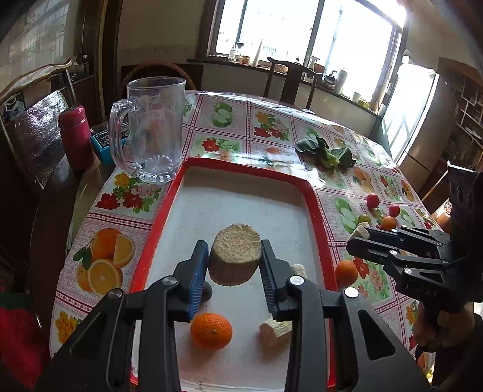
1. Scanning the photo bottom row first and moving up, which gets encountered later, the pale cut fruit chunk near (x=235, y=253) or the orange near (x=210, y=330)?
The pale cut fruit chunk.
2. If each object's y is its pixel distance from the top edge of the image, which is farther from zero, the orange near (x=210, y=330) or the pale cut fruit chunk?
The orange.
